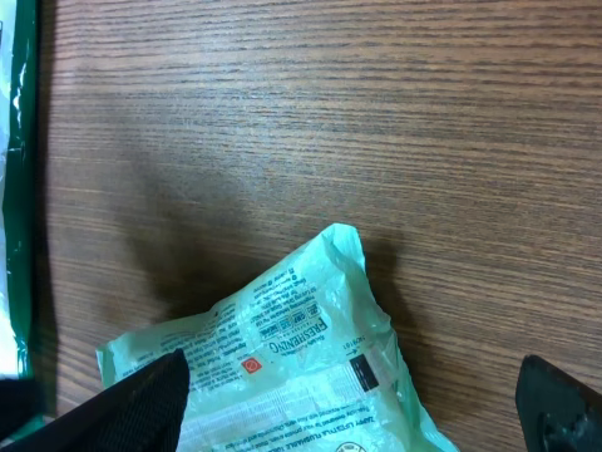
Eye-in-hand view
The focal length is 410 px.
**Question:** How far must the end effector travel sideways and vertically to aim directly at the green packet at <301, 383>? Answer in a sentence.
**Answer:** The gripper is lined up with the green packet at <301, 383> once it moves 1.6 cm to the left and 2.9 cm down.

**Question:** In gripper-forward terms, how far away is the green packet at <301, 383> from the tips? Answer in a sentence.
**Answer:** For the fingertips to be even with the green packet at <301, 383>, the arm must advance 2.5 cm.

